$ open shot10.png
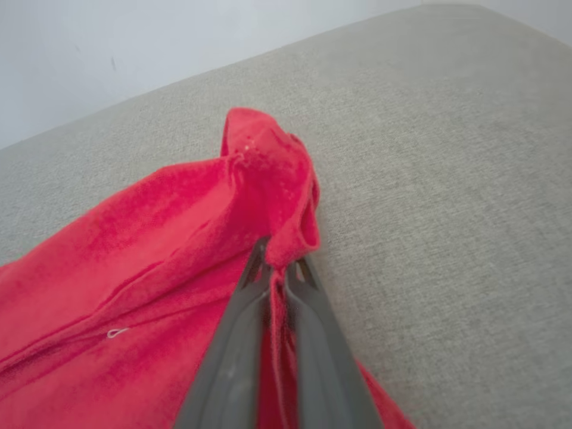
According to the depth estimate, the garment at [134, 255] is 5.2 in from the camera.
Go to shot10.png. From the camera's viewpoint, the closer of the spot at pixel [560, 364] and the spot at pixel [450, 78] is the spot at pixel [560, 364].
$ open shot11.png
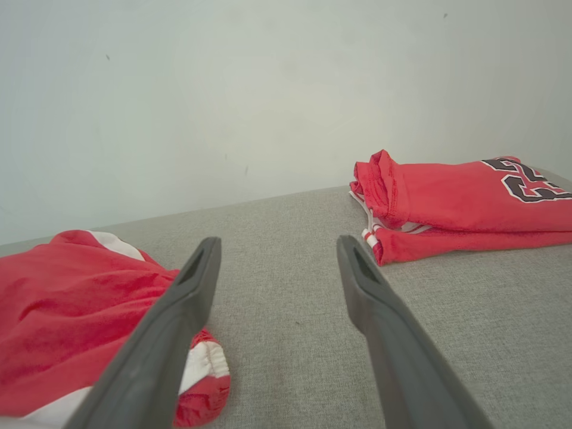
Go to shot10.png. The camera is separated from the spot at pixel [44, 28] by 14.4 in.
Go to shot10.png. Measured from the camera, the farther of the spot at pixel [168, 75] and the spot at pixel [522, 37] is the spot at pixel [168, 75].
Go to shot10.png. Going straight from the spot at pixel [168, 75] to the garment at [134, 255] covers 15.6 in.
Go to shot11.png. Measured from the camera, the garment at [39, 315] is 5.9 in away.
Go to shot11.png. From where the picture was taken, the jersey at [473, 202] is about 10.2 in away.
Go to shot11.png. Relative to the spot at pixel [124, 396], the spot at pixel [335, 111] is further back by 18.1 in.
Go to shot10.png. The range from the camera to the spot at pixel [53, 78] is 16.1 in.
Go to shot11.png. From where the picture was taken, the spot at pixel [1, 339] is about 5.5 in away.
